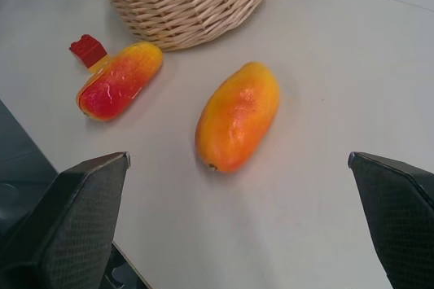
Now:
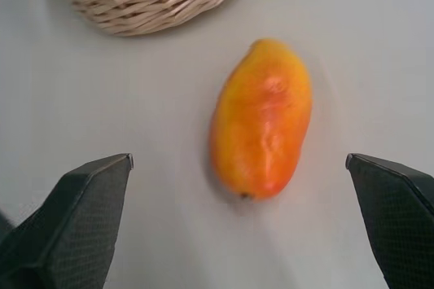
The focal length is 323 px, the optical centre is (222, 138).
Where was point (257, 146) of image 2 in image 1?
[228, 131]
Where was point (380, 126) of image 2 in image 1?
[327, 130]
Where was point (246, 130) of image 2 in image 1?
[222, 121]
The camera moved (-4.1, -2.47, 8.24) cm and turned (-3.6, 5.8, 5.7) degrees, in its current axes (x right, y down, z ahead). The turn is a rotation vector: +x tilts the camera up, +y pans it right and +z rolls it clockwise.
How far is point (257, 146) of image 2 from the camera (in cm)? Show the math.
In image 1: (228, 131)
Lens distortion: small
Corrected for the turn = (228, 131) rotated by (3.6, -5.8, -5.7) degrees = (194, 112)
Parallax in x = 194 - 257 = -63 px
Pixels from centre = 194 - 222 = -28 px
Depth = (focal length * move right - pixels from centre * move ahead) / parallax = (323 * (-4.1) - (-28) * 8.24) / (-63) = (-1324.3 - (-230.72)) / (-63) = -1093.58 / (-63) = 17.4 cm
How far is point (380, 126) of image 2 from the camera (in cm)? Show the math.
In image 1: (327, 130)
Lens distortion: small
Corrected for the turn = (327, 130) rotated by (3.6, -5.8, -5.7) degrees = (290, 102)
Parallax in x = 290 - 380 = -90 px
Pixels from centre = 290 - 222 = 68 px
Depth = (focal length * move right - pixels from centre * move ahead) / parallax = (323 * (-4.1) - 68 * 8.24) / (-90) = (-1324.3 - 560.32) / (-90) = -1884.62 / (-90) = 20.9 cm
